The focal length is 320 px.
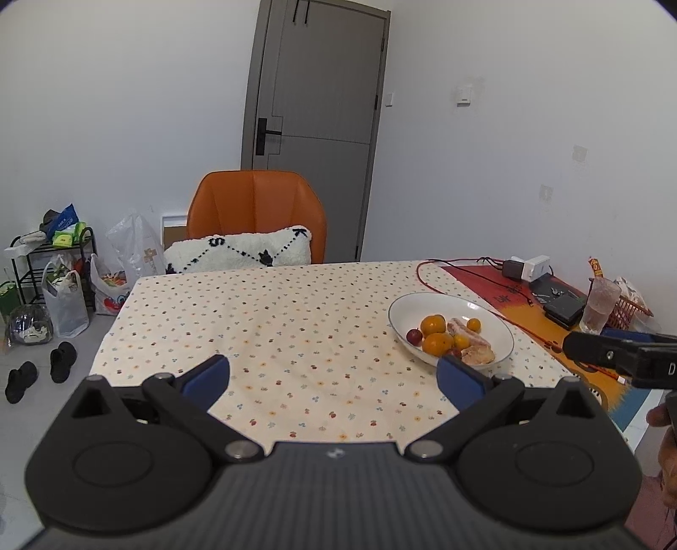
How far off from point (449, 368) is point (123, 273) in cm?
208.7

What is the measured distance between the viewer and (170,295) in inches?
20.63

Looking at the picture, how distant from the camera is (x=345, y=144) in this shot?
1.976 metres

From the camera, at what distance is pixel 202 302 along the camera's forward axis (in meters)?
0.519

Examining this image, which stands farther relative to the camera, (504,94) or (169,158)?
(169,158)

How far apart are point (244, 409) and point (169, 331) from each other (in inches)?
7.79

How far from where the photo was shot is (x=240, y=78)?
5.103ft

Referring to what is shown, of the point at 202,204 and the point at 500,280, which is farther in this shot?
the point at 202,204

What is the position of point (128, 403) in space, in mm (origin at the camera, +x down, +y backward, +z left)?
(38, -79, 66)

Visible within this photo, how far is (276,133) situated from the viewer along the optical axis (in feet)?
5.878

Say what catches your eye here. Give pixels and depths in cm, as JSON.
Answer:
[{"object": "orange chair", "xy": [258, 207], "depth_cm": 106.9}, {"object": "white cushion", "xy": [238, 254], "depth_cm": 92.2}, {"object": "white bowl", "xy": [403, 306], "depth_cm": 51.8}, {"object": "dotted tablecloth", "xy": [270, 322], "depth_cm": 48.9}]

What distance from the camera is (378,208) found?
6.840 ft

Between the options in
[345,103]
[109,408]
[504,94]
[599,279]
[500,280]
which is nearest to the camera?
[109,408]

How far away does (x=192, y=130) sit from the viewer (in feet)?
5.254

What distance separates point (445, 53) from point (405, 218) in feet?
3.265

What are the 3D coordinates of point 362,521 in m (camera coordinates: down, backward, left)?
(0.039, -0.041, -0.005)

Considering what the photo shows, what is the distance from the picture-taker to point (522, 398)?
80 millimetres

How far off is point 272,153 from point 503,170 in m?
1.365
